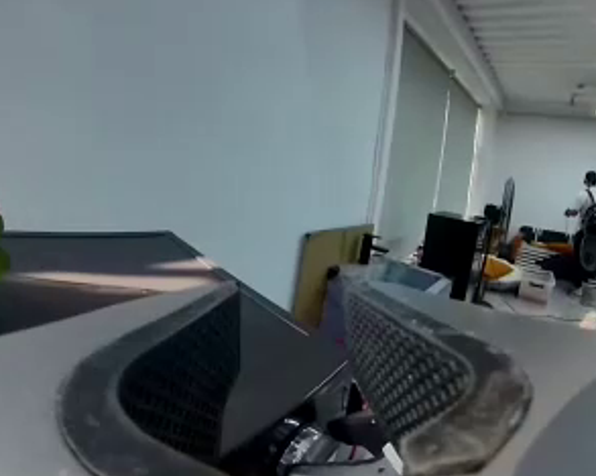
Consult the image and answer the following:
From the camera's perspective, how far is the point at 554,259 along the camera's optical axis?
432.8 cm

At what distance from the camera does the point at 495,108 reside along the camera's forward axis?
14.680 ft

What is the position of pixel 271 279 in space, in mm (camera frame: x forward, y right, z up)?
(1411, -117, -188)

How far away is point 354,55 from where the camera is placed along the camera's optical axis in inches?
54.81

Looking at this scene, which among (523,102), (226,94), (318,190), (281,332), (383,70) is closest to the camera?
(281,332)

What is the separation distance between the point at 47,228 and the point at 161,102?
47.9 centimetres

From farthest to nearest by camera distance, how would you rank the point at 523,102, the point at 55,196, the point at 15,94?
the point at 523,102
the point at 55,196
the point at 15,94

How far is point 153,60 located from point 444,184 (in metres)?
3.659

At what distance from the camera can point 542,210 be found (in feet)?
14.759

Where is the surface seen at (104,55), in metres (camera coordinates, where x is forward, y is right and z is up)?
(0.626, -0.525, 0.449)

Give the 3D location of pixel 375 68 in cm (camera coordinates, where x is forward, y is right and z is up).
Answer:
(156.4, 46.8, 97.0)

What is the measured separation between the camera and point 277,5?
944 millimetres

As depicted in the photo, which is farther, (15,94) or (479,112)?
(479,112)

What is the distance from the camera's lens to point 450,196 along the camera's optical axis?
3.917 m

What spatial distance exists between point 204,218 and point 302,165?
1.692 ft

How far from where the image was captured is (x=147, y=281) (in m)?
0.430

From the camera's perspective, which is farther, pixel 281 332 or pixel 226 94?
pixel 226 94

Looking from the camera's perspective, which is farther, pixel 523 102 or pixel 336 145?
pixel 523 102

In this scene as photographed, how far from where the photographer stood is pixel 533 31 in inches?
84.20

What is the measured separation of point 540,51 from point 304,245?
3.583m

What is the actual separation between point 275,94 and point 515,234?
18.088ft

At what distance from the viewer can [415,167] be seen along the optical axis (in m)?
2.764

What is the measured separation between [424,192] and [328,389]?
3136 millimetres
